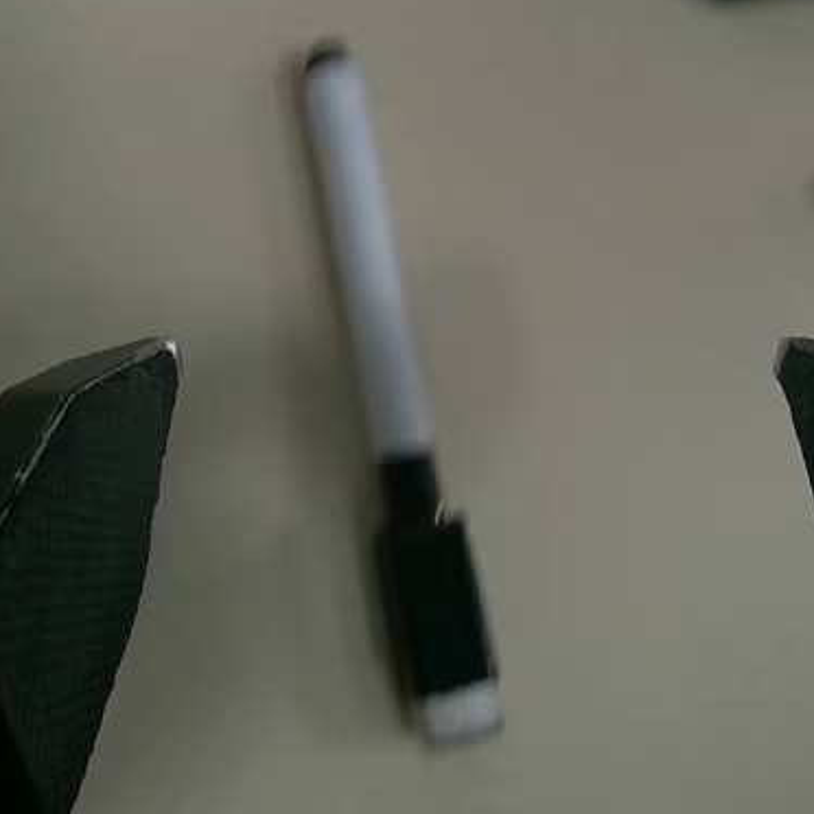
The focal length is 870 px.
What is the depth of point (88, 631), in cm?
7.5
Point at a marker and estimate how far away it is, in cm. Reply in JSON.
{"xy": [447, 666], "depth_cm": 12.1}
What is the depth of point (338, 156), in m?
0.146
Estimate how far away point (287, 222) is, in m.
0.141
